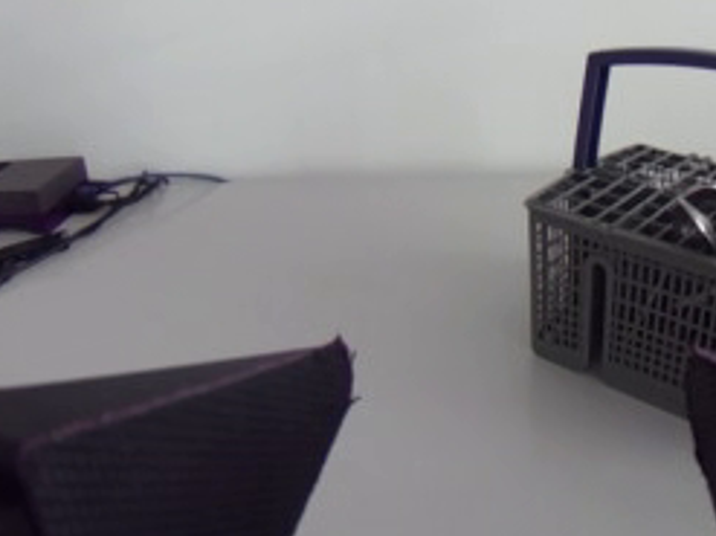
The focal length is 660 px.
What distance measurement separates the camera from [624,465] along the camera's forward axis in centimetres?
35.5

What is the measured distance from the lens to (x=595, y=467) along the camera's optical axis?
14.09 inches

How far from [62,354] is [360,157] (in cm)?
43.4

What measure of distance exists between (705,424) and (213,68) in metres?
0.781

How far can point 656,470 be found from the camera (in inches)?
13.57

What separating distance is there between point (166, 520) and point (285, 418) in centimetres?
2.6

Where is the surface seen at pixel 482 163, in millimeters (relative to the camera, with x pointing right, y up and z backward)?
(149, 126, -777)

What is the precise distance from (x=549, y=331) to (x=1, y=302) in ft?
1.779

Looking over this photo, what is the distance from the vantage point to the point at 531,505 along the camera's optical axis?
0.343m

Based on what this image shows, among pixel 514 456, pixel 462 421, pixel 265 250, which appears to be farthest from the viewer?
pixel 265 250

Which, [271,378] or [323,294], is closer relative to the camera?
[271,378]

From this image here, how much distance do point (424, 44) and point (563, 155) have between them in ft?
0.701

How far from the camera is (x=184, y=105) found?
81.4 centimetres

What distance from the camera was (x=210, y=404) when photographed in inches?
2.92

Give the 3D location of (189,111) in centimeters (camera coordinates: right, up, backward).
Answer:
(-22.4, 19.1, -81.6)

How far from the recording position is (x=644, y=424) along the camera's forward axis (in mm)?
380

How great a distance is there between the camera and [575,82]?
27.74 inches

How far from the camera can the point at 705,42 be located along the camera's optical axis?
646mm

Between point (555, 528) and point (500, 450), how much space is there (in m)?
0.069

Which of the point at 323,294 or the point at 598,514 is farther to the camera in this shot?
the point at 323,294

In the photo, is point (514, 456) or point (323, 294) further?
point (323, 294)

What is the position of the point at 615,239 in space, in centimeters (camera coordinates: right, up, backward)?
(15.0, 1.6, -36.2)

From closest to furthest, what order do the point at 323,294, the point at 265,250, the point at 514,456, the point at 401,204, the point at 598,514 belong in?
the point at 598,514 < the point at 514,456 < the point at 323,294 < the point at 265,250 < the point at 401,204
